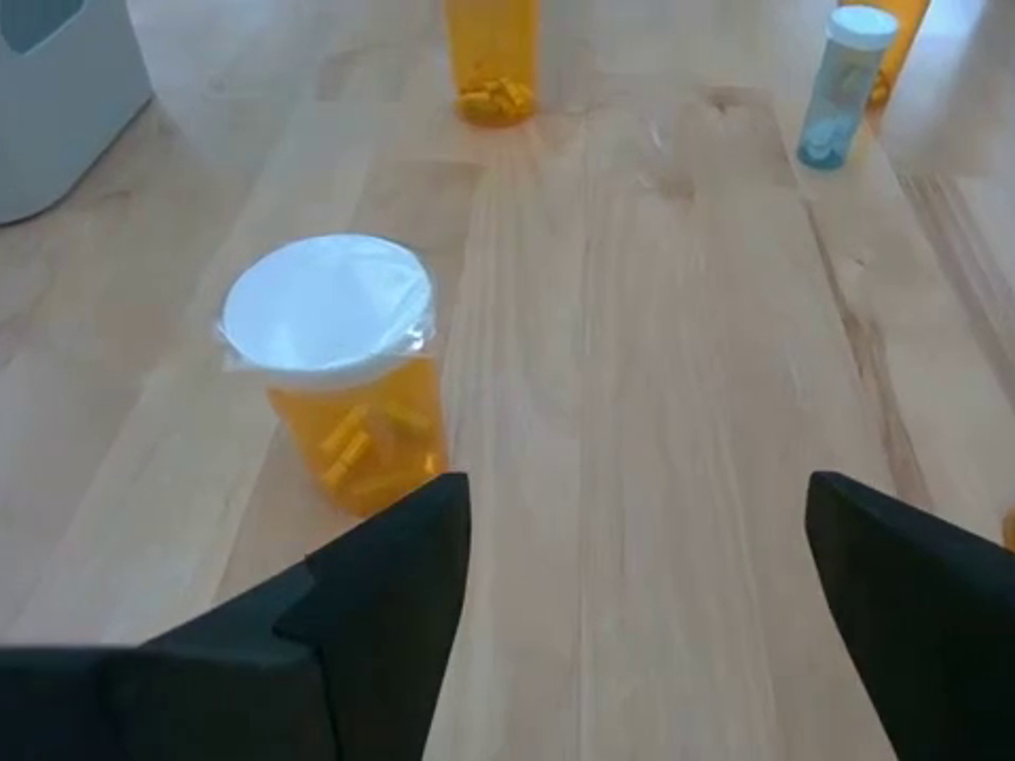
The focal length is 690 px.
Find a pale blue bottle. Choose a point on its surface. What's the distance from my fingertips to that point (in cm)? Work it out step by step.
Where the fingertips would meet: pixel (644, 507), depth: about 11.0 cm
Pale blue bottle: pixel (855, 49), depth: about 27.0 cm
Forward = object depth - fingertip depth = 27.0 - 11.0 = 16.0 cm
Right of the fingertips: about 9.9 cm
Down from the fingertips: about -15.4 cm
Total distance = sqrt(forward^2 + right^2 + down^2) = sqrt(16.0^2 + 9.9^2 + (-15.4)^2) = 24.3 cm
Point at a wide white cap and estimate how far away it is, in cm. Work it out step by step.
Location: (328, 307)
Edges: (223, 311), (432, 311)
Span in the image = 432 - 223 = 209 px
True span: about 4.5 cm
Depth = focal length * true span / span in the image = 690 * 4.5 / 209 = 14.9 cm
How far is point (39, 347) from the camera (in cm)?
22.6
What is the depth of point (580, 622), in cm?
17.3
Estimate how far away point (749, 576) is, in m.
0.183
